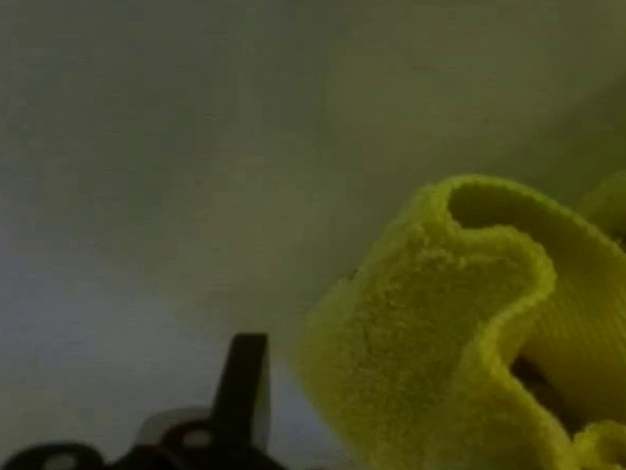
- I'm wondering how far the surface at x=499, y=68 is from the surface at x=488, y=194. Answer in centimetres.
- 5.0 centimetres
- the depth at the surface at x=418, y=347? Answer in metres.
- 0.144 metres
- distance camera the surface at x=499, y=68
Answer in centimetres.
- 17.7 centimetres
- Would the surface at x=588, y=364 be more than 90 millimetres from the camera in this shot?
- Yes
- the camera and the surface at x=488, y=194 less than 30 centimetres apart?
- Yes
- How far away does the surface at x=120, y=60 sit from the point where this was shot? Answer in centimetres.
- 18.9 centimetres
